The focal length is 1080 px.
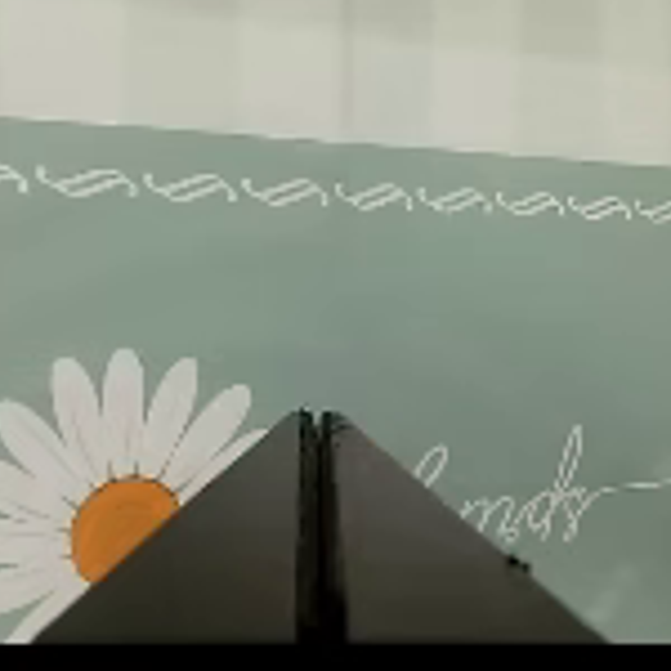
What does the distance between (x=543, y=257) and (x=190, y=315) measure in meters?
0.14

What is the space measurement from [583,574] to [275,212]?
192mm

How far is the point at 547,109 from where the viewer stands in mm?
413

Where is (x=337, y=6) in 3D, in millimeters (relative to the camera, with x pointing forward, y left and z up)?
(371, -1, 115)

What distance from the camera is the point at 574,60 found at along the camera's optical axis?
418 millimetres

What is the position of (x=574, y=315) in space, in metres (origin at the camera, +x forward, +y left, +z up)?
(0.425, -0.094, 0.008)

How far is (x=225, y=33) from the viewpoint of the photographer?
353 millimetres

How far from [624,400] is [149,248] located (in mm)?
206

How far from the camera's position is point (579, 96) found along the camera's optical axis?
1.378ft

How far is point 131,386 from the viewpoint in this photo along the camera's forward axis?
13.57 inches

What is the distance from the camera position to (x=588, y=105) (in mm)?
422

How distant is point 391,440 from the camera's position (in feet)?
1.28

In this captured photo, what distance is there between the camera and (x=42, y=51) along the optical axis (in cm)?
32.7

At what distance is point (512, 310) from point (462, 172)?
57mm

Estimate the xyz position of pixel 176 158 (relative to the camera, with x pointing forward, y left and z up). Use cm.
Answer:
(34.8, 5.2, 5.8)

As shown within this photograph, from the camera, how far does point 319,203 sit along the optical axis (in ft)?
1.22

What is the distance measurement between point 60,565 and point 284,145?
0.15 meters

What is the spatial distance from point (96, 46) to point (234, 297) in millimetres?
92
